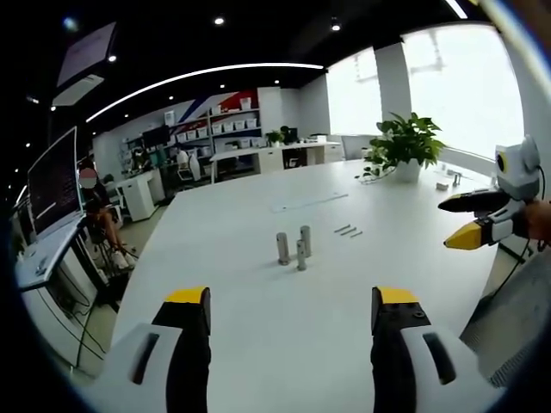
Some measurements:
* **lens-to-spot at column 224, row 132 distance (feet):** 15.6
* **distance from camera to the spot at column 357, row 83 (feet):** 9.6
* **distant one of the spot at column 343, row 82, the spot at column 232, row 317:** spot at column 343, row 82
